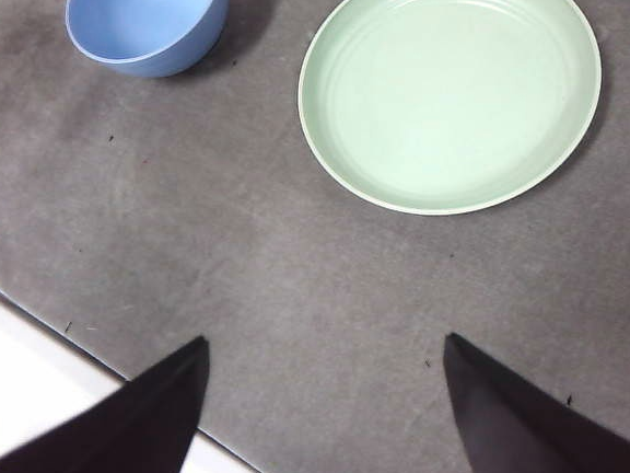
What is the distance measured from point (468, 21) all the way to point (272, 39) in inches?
6.19

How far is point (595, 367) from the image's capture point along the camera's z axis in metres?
0.286

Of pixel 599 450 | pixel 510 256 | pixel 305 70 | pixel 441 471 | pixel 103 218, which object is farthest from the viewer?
pixel 103 218

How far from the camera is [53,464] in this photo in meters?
0.072

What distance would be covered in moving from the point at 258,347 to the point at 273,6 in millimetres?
287

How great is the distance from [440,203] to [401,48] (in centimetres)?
13.1

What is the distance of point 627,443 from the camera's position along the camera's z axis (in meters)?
0.074

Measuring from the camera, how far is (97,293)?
0.383m

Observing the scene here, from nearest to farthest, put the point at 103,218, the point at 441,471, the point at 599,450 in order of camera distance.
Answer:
the point at 599,450 → the point at 441,471 → the point at 103,218

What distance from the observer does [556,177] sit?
323mm

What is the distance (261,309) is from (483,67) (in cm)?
23.5

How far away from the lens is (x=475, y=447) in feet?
0.337

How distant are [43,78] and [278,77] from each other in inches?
9.12

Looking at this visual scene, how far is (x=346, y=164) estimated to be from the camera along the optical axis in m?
0.353

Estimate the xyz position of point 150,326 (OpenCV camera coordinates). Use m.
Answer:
(-0.120, 0.066, 0.364)

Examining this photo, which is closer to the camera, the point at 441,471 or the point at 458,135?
the point at 441,471

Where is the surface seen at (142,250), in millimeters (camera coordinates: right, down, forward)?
(-133, 11, 384)

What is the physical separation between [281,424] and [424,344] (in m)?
0.106

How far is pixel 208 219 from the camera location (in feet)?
1.240

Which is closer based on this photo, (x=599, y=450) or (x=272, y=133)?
(x=599, y=450)

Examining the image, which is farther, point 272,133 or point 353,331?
point 272,133

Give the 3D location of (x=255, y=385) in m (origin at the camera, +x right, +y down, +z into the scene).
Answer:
(-0.040, 0.100, 0.332)

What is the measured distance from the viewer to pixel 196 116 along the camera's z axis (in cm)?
40.9
